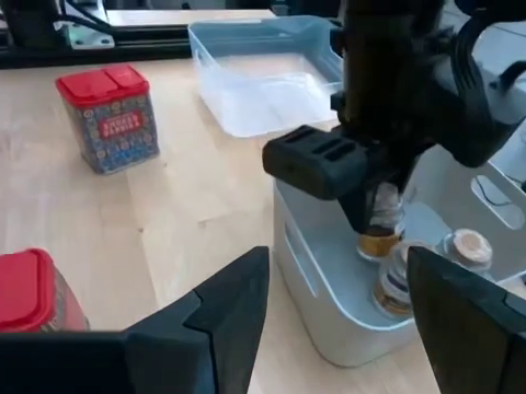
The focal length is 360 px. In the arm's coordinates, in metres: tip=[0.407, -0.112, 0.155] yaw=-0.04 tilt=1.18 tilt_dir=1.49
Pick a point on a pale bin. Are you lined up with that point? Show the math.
Pale bin: pixel (313, 286)
Going straight down, the gripper lands: below the picture
Offset right in the picture: about 0.007 m
Offset up in the picture: about 0.057 m
Picture right, in the arm's axes = (cos(yaw), sin(yaw)) = (cos(-0.04), sin(-0.04)) = (0.999, -0.040)
Picture up, in the arm's axes = (-sin(yaw), cos(yaw)) = (0.040, 0.999)
Move = offset right * picture right + offset up * picture up = 0.007 * (0.999, -0.040) + 0.057 * (0.040, 0.999) = (0.009, 0.057) m
Goal = tip + move = (0.407, -0.112) + (0.009, 0.057) = (0.416, -0.055) m
Distance to move = sqrt(0.009^2 + 0.057^2) = 0.058 m
Lined up (within 0.02 m)? 0.058 >= 0.02, so no
